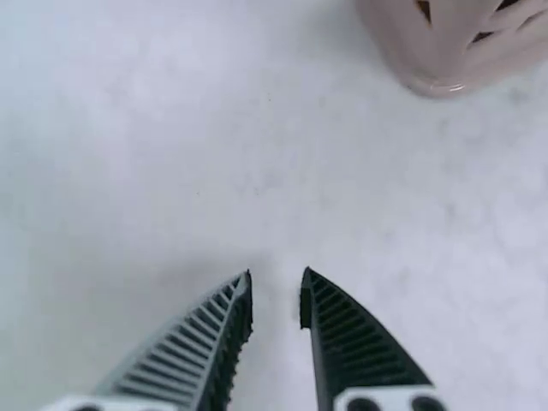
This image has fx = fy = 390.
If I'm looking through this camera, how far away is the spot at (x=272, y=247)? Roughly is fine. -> Estimated at 0.18 m.
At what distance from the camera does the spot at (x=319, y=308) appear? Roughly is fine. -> It's 0.12 m away.
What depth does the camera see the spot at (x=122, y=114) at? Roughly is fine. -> I'd estimate 0.19 m.
